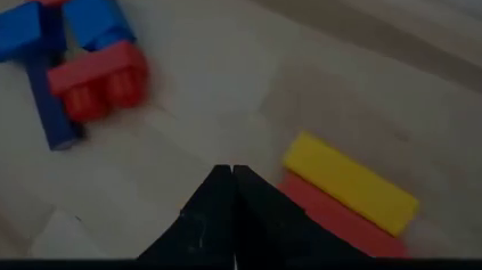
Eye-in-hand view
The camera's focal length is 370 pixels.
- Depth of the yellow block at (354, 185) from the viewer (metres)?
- Roughly 0.213 metres from the viewpoint.
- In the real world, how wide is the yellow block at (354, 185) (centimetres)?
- Probably around 2.3 centimetres.
